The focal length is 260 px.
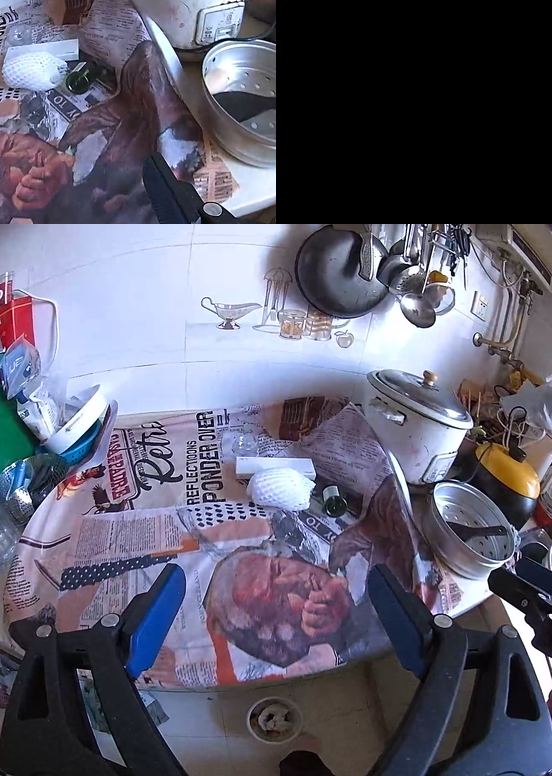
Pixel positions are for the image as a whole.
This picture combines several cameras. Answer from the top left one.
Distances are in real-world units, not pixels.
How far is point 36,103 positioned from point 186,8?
0.293 metres

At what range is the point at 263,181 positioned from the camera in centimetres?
32.8

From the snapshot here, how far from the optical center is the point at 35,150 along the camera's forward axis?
355mm

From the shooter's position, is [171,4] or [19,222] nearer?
[19,222]

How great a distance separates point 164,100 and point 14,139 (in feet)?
0.761

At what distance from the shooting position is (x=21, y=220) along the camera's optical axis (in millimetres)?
284

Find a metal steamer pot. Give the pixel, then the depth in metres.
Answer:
[252, 151], 0.325 metres

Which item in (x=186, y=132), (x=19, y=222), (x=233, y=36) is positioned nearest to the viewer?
(x=19, y=222)

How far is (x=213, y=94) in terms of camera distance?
0.416 m

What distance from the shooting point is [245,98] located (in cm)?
39.3

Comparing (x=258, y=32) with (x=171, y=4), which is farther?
(x=258, y=32)

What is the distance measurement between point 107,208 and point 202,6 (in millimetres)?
320

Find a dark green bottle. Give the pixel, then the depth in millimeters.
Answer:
(82, 78), 397 millimeters

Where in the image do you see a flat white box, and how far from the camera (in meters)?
(63, 48), 0.489 meters

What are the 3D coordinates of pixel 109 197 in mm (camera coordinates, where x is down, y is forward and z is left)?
(107, 314, 32)

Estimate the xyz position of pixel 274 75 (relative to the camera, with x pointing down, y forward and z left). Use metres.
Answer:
(-0.063, 0.457, -0.272)

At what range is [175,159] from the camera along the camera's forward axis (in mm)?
343

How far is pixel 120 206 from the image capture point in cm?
30.5

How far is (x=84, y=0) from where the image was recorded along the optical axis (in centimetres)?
61.6

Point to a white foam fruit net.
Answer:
(32,70)

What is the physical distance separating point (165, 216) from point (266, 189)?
11.61 inches
